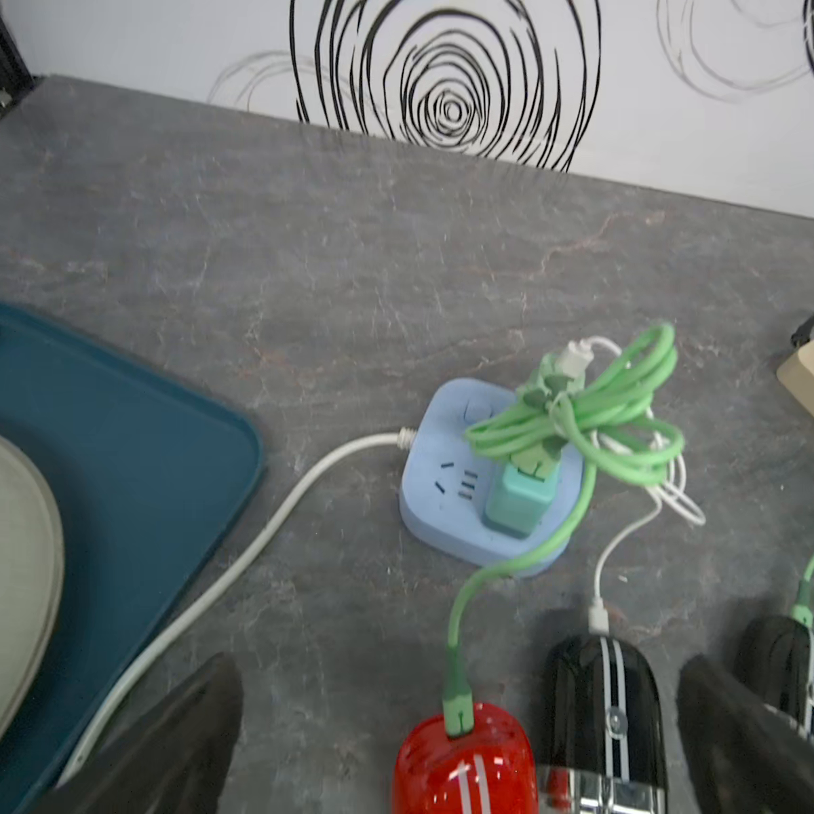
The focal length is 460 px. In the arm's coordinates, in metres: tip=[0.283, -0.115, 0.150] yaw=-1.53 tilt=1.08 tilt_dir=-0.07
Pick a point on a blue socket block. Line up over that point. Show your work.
Blue socket block: pixel (435, 451)
Spot straight below the gripper: (399, 713)
Error right in the picture ≈ 0.009 m
Error up in the picture ≈ 0.117 m
Picture right, in the arm's axes = (cos(yaw), sin(yaw)) = (cos(-1.53), sin(-1.53)) = (0.041, -0.999)
Picture up, in the arm's axes = (-sin(yaw), cos(yaw)) = (0.999, 0.041)
Move = error right × picture right + error up × picture up = 0.009 × (0.041, -0.999) + 0.117 × (0.999, 0.041) = (0.117, -0.004) m
New position = tip + move = (0.283, -0.115) + (0.117, -0.004) = (0.400, -0.119) m
Distance to move = √(0.117² + (-0.004)²) = 0.117 m
Lined up before the move (within 0.02 m)? 0.117 ≥ 0.02, so no
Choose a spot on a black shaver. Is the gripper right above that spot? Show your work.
Black shaver: pixel (599, 705)
Spot straight below the gripper: (399, 713)
Error right in the picture ≈ 0.087 m
Error up in the picture ≈ 0.002 m
Picture right, in the arm's axes = (cos(yaw), sin(yaw)) = (cos(-1.53), sin(-1.53)) = (0.041, -0.999)
Picture up, in the arm's axes = (-sin(yaw), cos(yaw)) = (0.999, 0.041)
Move = error right × picture right + error up × picture up = 0.087 × (0.041, -0.999) + 0.002 × (0.999, 0.041) = (0.006, -0.087) m
New position = tip + move = (0.283, -0.115) + (0.006, -0.087) = (0.289, -0.202) m
Distance to move = √(0.006² + (-0.087)²) = 0.087 m
Lined up (within 0.02 m)? 0.087 ≥ 0.02, so no
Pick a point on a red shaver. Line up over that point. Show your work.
Red shaver: pixel (462, 764)
Spot straight below the gripper: (399, 713)
Error right in the picture ≈ 0.018 m
Error up in the picture ≈ -0.017 m
Picture right, in the arm's axes = (cos(yaw), sin(yaw)) = (cos(-1.53), sin(-1.53)) = (0.041, -0.999)
Picture up, in the arm's axes = (-sin(yaw), cos(yaw)) = (0.999, 0.041)
Move = error right × picture right + error up × picture up = 0.018 × (0.041, -0.999) + (-0.017) × (0.999, 0.041) = (-0.016, -0.019) m
New position = tip + move = (0.283, -0.115) + (-0.016, -0.019) = (0.267, -0.134) m
Distance to move = √((-0.016)² + (-0.019)²) = 0.025 m
Lined up before the move (within 0.02 m)? 0.025 ≥ 0.02, so no
